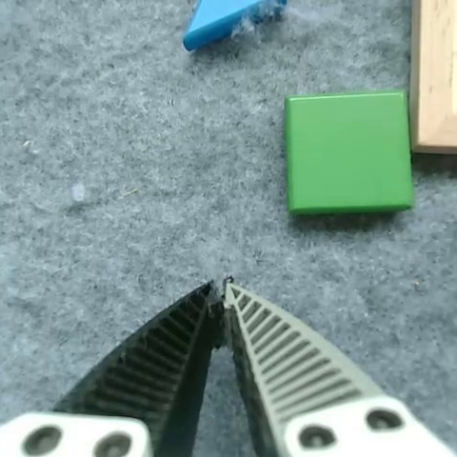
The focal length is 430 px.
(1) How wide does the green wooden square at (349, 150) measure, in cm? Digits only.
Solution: 3.5
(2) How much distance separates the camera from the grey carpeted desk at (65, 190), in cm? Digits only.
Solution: 14.0
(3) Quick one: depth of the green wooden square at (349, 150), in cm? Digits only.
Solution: 12.4
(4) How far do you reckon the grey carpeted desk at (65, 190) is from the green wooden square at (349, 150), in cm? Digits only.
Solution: 9.1
